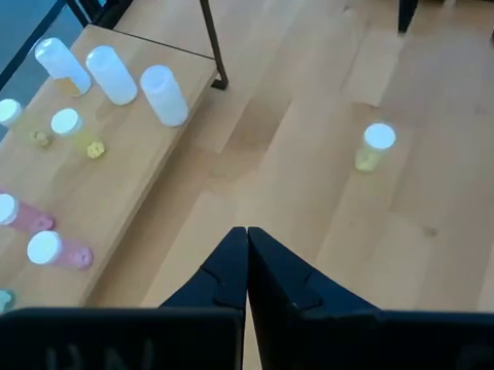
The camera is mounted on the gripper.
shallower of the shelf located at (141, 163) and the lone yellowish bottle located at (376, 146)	the lone yellowish bottle
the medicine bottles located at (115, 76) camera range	13 inches
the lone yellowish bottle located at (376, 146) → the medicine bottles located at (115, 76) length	10 inches
